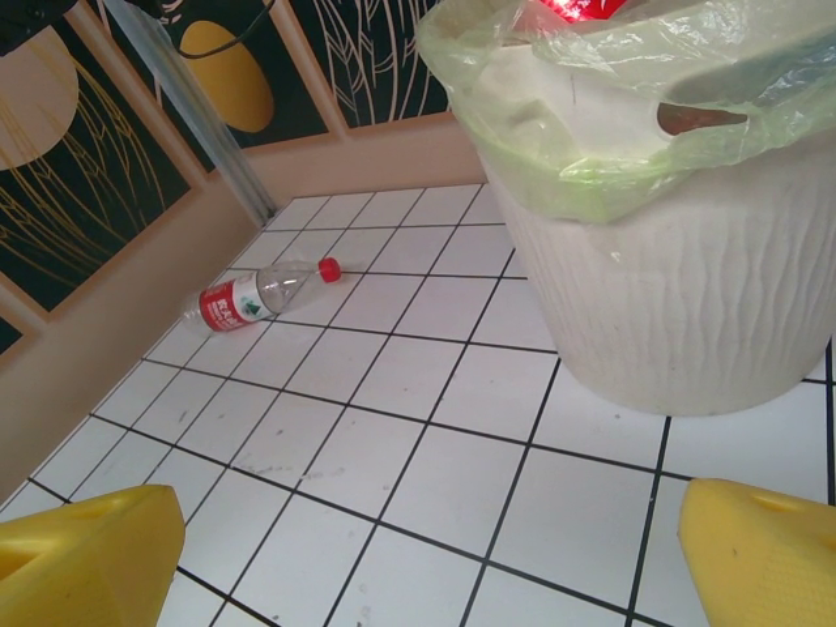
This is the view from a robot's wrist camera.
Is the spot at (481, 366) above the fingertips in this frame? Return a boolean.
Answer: true
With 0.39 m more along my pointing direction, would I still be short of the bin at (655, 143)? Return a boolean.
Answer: false
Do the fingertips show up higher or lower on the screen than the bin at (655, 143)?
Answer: lower
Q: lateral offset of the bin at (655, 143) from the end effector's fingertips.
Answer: 0.104 m to the right
